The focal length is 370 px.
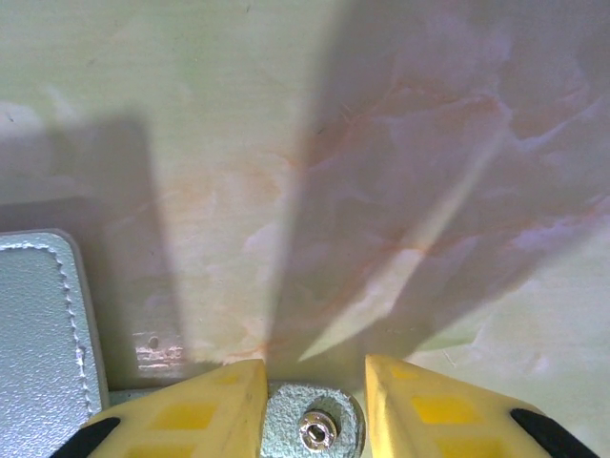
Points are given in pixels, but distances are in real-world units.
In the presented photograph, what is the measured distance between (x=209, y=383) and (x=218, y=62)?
0.07m

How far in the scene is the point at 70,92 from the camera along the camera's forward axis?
78 mm

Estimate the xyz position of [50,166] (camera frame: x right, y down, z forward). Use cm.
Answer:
(-5.7, -1.4, 8.1)

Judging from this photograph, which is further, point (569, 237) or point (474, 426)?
point (569, 237)

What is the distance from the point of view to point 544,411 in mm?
104

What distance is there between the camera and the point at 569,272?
0.10 meters

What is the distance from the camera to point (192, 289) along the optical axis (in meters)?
0.09

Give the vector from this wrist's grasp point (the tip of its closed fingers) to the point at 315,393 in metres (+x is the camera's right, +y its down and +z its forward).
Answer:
(0.000, 0.007, 0.004)

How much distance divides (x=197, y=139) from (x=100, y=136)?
0.02 metres

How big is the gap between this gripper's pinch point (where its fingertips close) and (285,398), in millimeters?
12

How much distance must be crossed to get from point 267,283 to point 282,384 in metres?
0.03

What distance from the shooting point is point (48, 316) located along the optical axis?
0.08 metres

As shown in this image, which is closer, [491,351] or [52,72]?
[52,72]

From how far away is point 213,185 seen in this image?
0.09 meters

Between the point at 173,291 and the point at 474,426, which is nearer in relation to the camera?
the point at 474,426

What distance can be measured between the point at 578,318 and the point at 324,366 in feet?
0.23

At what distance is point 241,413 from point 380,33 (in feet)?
0.27

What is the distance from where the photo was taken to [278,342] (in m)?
0.09

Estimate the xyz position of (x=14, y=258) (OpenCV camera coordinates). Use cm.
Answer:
(-6.0, 0.6, 7.6)

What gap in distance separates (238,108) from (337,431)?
0.284ft

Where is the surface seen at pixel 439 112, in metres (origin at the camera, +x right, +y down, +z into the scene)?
(0.030, -0.027, 0.085)

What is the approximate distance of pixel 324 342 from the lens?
9.5cm

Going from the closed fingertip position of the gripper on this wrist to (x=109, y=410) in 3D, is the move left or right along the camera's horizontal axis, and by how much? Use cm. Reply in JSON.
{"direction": "left", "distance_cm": 3.8}

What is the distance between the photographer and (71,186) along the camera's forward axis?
0.270 ft
